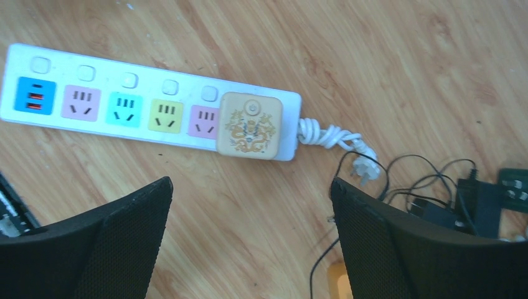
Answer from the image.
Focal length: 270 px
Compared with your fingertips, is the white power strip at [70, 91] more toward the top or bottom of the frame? The white power strip at [70, 91] is nearer the top of the frame than the fingertips.
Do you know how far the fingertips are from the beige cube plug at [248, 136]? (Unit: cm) Around 9.2 cm, I'd say.
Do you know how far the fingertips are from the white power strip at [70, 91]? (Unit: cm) Around 23.4 cm, I'd say.
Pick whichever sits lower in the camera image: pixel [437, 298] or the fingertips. In the camera image, pixel [437, 298] appears lower than the fingertips.
